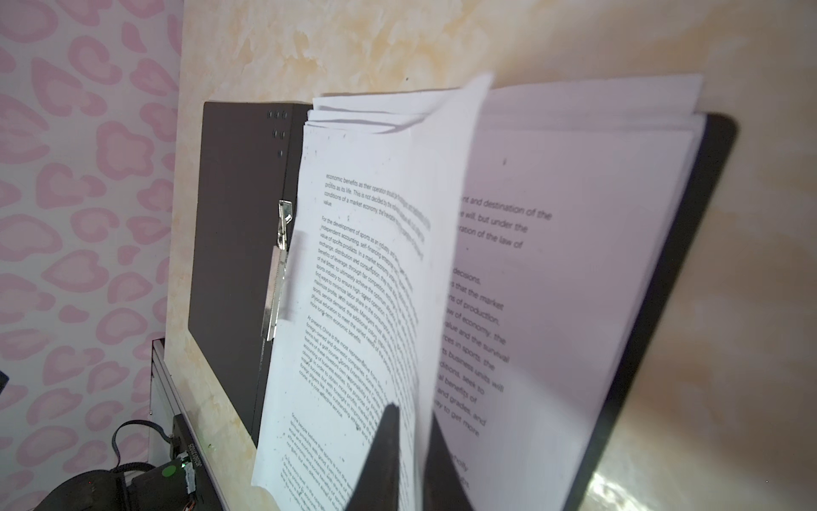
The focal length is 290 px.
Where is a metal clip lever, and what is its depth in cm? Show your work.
Position in the image: (285, 206)
Edge pixels: (267, 340), (287, 201)
Span in pixels = √((287 − 267)² + (340 − 201)²) = 140 px
True span ≈ 11.3 cm
Depth = focal length × true span / span in pixels = 290 × 11.3 / 140 = 23.4 cm
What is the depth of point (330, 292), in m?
0.20
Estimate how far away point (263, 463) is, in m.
0.26
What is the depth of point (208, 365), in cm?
38.3
